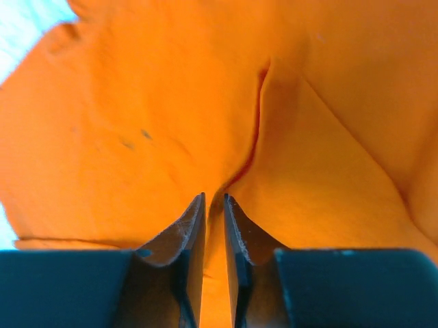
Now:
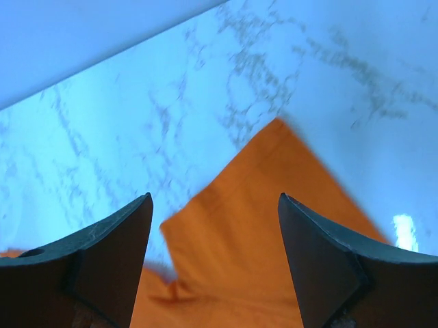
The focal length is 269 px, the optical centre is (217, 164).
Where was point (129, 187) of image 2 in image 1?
out of view
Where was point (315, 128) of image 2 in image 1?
out of view
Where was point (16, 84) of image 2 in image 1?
out of view
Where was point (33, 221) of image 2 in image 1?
out of view
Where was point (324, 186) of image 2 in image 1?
out of view
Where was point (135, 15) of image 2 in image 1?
out of view
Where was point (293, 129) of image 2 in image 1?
out of view
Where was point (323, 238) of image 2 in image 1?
on the gripper
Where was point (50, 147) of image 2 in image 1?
out of view
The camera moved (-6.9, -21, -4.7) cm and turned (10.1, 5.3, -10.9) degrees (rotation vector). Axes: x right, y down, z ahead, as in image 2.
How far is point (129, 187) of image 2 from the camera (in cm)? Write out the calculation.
In image 1: out of view, so can't triangulate
Estimated depth ≈ 29.7 cm
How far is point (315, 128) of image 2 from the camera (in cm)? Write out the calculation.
In image 1: out of view, so can't triangulate
Estimated depth ≈ 20.0 cm
